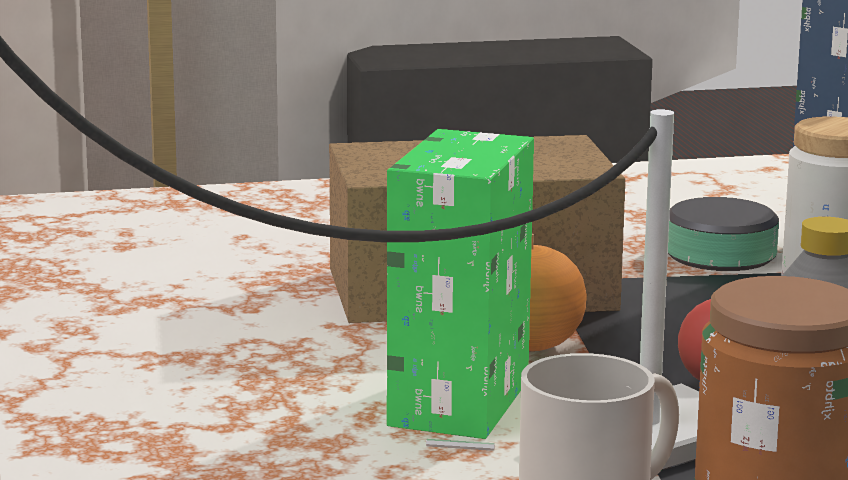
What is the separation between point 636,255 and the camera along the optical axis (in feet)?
5.031

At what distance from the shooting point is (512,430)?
3.972ft

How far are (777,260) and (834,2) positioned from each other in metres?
0.200

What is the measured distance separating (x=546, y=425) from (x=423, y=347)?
0.583ft

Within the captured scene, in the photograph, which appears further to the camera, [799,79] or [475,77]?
[475,77]

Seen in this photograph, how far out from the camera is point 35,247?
1.542m

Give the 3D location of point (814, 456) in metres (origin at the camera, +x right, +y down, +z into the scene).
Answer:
(0.195, 0.108, 1.005)

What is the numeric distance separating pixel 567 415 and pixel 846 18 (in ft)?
1.834

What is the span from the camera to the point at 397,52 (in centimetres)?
461.5

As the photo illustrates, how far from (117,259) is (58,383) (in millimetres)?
250

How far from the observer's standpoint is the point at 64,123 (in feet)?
12.734

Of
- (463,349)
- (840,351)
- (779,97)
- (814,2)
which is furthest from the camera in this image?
(779,97)

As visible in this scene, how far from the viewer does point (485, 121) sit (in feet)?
14.907

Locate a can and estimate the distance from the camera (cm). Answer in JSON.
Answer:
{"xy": [722, 233], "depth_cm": 148.6}

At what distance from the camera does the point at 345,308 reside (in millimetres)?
1397

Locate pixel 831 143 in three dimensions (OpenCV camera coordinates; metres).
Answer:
(0.273, -0.065, 1.348)

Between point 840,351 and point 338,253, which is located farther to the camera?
point 338,253

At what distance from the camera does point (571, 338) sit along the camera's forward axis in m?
1.361

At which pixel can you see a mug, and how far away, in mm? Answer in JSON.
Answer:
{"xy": [593, 425], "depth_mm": 1019}
